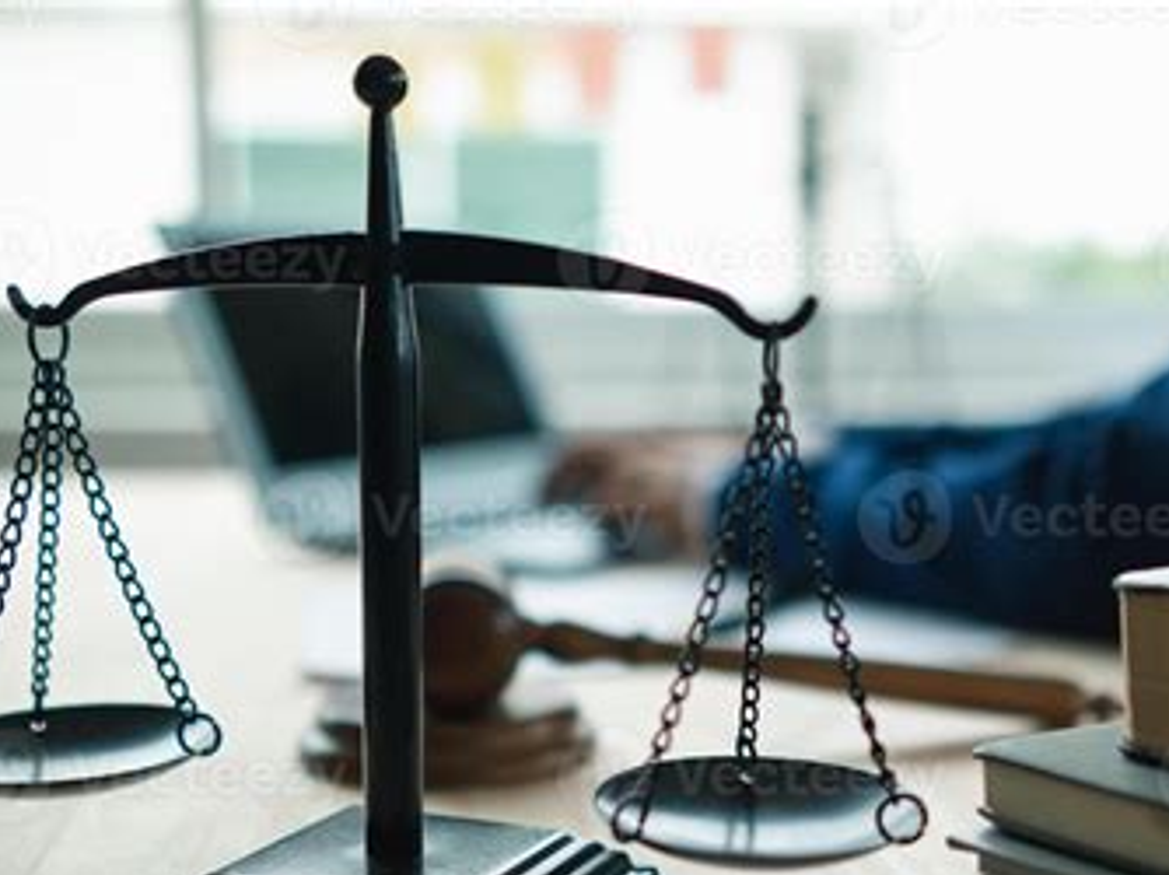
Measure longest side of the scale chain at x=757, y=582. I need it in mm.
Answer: 134 millimetres
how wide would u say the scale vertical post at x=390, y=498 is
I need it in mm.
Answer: 17 millimetres
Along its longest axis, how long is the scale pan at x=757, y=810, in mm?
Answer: 100 millimetres
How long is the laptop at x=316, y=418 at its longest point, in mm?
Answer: 317 millimetres
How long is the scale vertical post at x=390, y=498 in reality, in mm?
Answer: 253 millimetres
